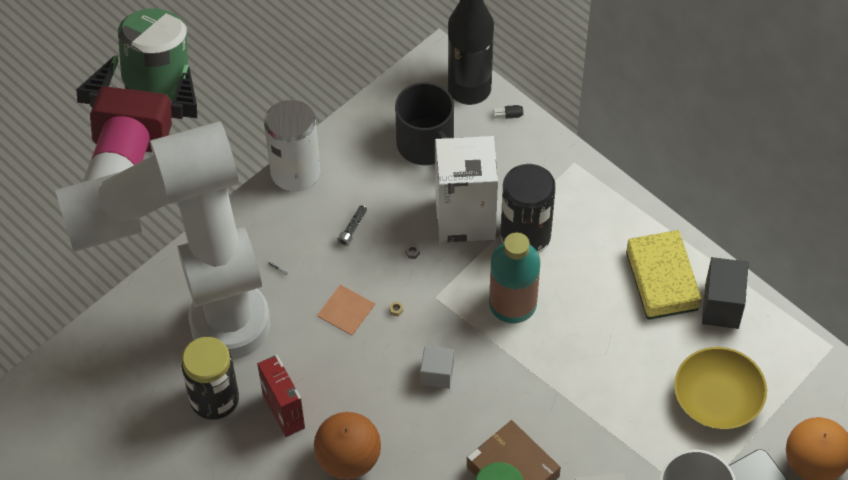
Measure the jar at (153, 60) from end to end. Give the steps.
Physical size ~ 10.6 cm
Edge pixels: (153, 8), (153, 91)
Size in the image = 91 - 8 = 83 px
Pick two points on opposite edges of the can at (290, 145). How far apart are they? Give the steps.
Physical size ~ 6.4 cm
Edge pixels: (267, 148), (317, 143)
Size in the image = sqrt((317 - 267)**2 + (148 - 143)**2) = 50 px
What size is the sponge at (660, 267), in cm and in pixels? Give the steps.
Physical size ~ 10.9 cm
Edge pixels: (651, 235), (675, 314)
Size in the image = sqrt((675 - 651)**2 + (314 - 235)**2) = 83 px
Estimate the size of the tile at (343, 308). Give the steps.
Physical size ~ 5.2 cm
Edge pixels: (328, 300), (363, 319)
Size in the image = sqrt((363 - 328)**2 + (319 - 300)**2) = 40 px
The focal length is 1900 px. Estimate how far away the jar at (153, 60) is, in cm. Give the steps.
Distance from the camera = focal length * physical size / size in the image = 1900 * 10.6 / 83 = 242.7 cm
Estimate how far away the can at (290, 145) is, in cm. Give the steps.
Distance from the camera = focal length * physical size / size in the image = 1900 * 6.4 / 50 = 243.2 cm
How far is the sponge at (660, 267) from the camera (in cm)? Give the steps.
Distance from the camera = focal length * physical size / size in the image = 1900 * 10.9 / 83 = 249.5 cm
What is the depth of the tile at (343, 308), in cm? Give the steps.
Distance from the camera = focal length * physical size / size in the image = 1900 * 5.2 / 40 = 247.0 cm
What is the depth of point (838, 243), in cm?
291.4
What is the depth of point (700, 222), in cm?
318.6
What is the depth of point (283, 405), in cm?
224.6
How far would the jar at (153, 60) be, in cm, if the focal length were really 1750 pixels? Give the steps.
Distance from the camera = focal length * physical size / size in the image = 1750 * 10.6 / 83 = 223.5 cm
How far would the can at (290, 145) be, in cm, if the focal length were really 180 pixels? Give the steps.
Distance from the camera = focal length * physical size / size in the image = 180 * 6.4 / 50 = 23.0 cm
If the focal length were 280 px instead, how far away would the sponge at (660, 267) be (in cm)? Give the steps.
Distance from the camera = focal length * physical size / size in the image = 280 * 10.9 / 83 = 36.8 cm
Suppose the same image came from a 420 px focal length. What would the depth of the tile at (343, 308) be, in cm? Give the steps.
Distance from the camera = focal length * physical size / size in the image = 420 * 5.2 / 40 = 54.6 cm
